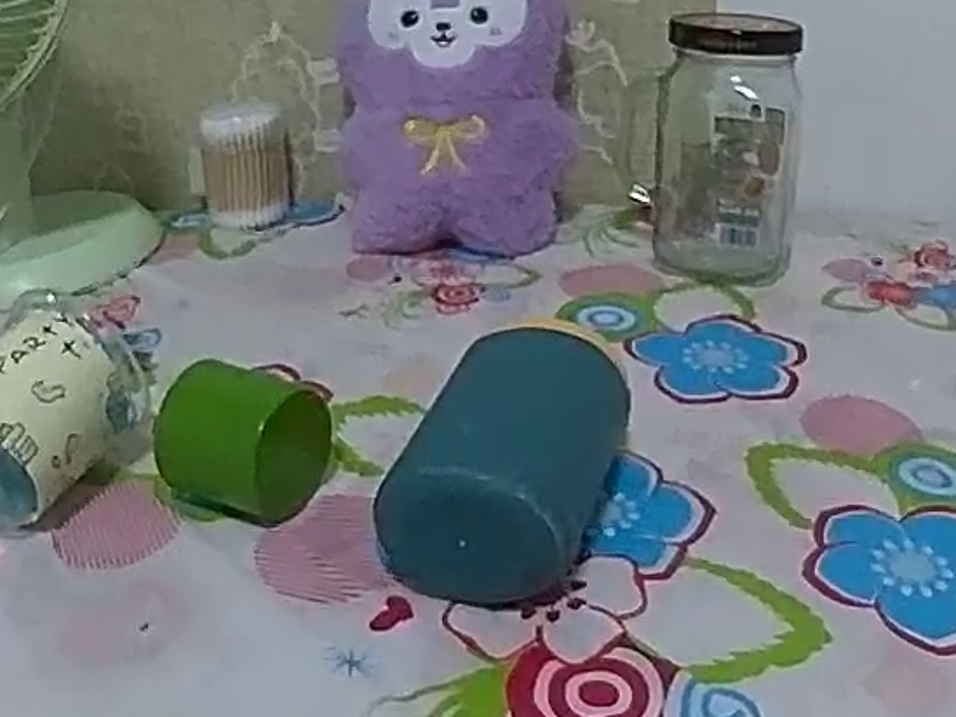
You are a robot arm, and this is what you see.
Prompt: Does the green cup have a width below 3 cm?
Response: no

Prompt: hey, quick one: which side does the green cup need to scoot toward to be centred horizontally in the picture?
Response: right

